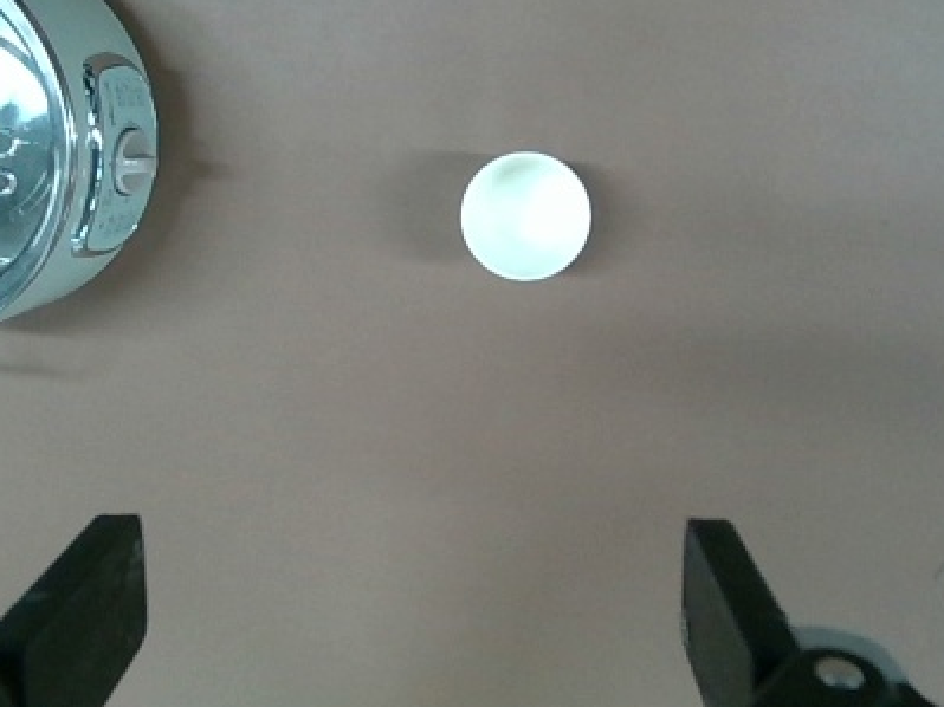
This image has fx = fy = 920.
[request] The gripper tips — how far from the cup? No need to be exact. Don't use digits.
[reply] forty centimetres
